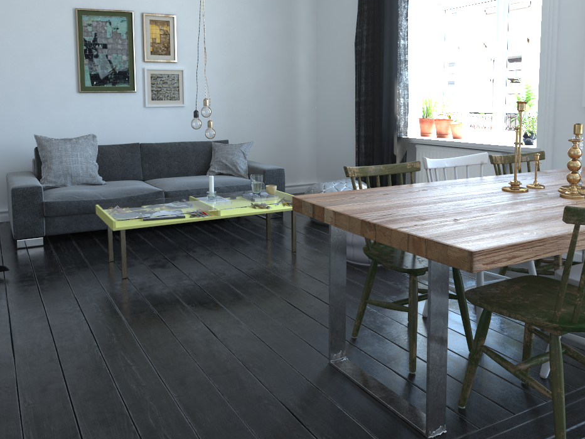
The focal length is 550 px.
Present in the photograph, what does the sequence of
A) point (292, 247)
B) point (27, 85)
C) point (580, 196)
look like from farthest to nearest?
point (27, 85)
point (292, 247)
point (580, 196)

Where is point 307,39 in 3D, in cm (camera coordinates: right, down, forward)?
(19, -215, 643)

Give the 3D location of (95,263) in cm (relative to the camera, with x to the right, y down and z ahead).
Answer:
(-138, 30, 392)

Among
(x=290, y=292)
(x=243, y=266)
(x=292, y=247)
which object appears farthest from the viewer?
(x=292, y=247)

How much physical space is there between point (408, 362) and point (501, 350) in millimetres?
455

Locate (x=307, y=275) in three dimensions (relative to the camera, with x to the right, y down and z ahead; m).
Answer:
(0.10, 0.36, 3.66)

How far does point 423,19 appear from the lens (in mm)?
5295

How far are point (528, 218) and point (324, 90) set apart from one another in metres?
4.76

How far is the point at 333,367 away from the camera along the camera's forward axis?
244 centimetres

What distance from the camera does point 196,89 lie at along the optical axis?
5888 mm

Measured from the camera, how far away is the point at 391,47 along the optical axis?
5.12 m

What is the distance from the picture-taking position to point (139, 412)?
6.92ft

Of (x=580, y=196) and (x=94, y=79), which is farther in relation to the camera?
(x=94, y=79)

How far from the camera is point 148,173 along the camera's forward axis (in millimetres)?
5378

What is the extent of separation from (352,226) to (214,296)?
149cm

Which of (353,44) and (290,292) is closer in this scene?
(290,292)

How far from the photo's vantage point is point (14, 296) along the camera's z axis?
3276 mm

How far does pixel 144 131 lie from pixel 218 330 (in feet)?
11.3

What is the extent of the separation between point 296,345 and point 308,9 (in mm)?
4820

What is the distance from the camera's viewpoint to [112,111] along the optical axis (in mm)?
5507

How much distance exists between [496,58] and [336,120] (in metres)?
2.00

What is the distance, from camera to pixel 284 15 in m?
6.23

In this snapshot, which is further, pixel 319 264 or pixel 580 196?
pixel 319 264
